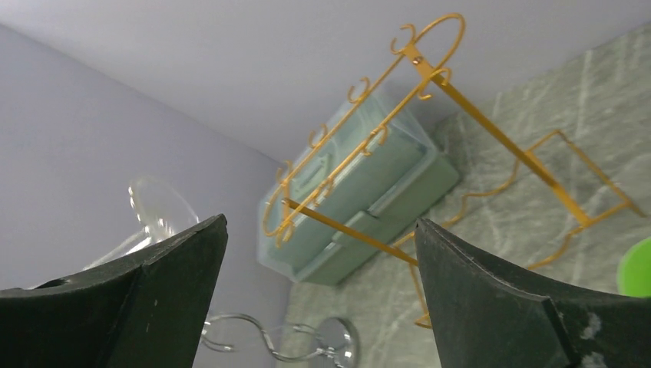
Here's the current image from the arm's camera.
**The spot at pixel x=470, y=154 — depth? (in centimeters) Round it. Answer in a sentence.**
The spot at pixel x=470, y=154 lies at roughly 65 centimeters from the camera.

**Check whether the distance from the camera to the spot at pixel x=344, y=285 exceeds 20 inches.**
Yes.

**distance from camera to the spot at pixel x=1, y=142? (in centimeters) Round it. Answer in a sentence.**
In camera coordinates, the spot at pixel x=1, y=142 has a depth of 67 centimeters.

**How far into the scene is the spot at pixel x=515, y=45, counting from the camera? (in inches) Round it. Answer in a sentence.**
From the viewpoint of this photo, the spot at pixel x=515, y=45 is 23 inches away.

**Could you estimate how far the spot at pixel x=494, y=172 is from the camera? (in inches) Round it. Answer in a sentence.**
In camera coordinates, the spot at pixel x=494, y=172 has a depth of 23 inches.

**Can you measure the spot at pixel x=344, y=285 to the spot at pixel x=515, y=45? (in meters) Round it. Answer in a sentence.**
In the real scene, the spot at pixel x=344, y=285 and the spot at pixel x=515, y=45 are separated by 0.60 meters, point to point.

